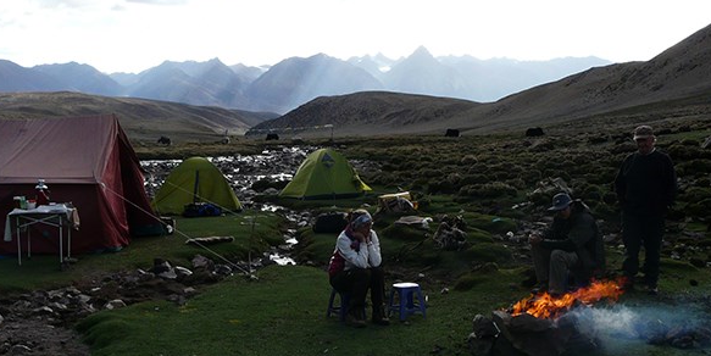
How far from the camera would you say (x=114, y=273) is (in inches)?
612

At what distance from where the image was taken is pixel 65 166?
1746 cm

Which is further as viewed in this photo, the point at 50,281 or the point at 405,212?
the point at 405,212

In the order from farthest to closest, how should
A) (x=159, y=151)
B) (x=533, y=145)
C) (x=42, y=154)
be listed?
(x=159, y=151)
(x=533, y=145)
(x=42, y=154)

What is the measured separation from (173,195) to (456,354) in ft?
58.7

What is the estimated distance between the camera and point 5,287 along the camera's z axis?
45.1ft

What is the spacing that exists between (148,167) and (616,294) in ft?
135

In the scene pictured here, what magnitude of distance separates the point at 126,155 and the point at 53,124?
224 cm

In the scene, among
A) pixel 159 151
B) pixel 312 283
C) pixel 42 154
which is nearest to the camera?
pixel 312 283

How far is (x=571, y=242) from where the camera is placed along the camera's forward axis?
1103cm

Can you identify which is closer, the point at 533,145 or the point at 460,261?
the point at 460,261

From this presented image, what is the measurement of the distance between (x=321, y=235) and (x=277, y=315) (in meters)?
8.06

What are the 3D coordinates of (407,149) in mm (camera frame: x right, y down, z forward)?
(4771, -2603, 61059)

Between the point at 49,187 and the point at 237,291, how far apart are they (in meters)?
6.54

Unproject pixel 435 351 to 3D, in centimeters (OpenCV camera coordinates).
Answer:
(115, 248, 948)

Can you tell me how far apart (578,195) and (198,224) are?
43.0 ft

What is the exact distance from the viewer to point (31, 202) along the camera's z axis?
15.8 metres

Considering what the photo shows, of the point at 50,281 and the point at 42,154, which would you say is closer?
the point at 50,281

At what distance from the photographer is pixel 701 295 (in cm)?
1159

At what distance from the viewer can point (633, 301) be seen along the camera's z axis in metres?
11.1

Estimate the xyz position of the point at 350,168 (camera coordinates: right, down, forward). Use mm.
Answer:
(-222, -399, 29460)

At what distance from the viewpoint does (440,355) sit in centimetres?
933

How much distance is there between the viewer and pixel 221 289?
14.2 meters
